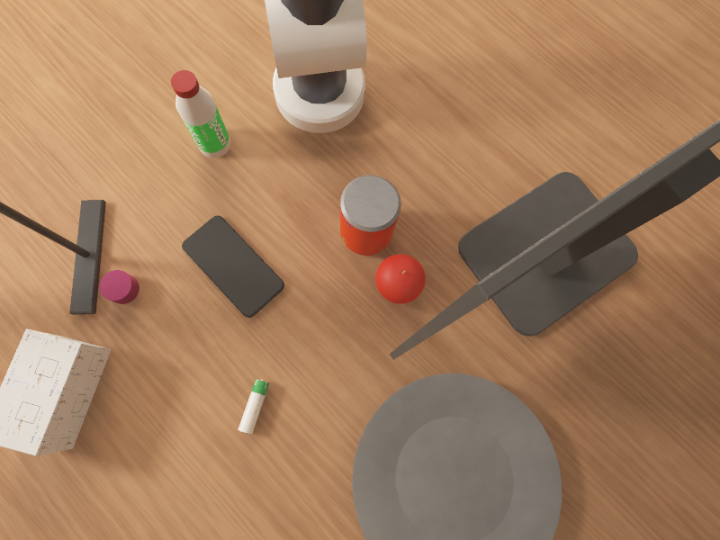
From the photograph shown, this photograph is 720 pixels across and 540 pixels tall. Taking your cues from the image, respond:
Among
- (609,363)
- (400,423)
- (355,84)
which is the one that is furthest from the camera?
(355,84)

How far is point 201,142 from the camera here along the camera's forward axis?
0.66 meters

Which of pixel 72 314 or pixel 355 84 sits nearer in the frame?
pixel 72 314

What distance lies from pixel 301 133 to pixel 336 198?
11.6 cm

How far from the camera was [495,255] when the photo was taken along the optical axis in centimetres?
67.1

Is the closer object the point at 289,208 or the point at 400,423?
the point at 400,423

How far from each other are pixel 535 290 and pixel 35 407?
632 mm

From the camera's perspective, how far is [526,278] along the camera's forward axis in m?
0.66

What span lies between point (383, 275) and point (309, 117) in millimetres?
259

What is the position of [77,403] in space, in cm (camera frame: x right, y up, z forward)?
(-34.2, -16.2, 57.9)

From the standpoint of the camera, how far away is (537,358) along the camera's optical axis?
25.45 inches

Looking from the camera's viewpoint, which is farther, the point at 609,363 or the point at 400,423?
the point at 609,363

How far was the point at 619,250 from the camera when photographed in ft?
2.23

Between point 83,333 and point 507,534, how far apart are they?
0.60 m

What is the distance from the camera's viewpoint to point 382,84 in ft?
2.44

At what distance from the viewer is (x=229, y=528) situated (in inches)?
22.81

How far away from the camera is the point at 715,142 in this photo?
21.6 centimetres

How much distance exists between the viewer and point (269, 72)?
74.1cm

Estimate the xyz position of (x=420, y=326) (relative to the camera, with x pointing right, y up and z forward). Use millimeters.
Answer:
(83, -77, 651)

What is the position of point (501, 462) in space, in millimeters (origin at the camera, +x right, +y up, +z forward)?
(180, -244, 608)

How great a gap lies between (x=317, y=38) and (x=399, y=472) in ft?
1.76

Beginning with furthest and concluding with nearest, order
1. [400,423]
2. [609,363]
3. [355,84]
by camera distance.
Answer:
[355,84] > [609,363] > [400,423]

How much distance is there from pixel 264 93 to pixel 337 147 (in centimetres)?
14.5
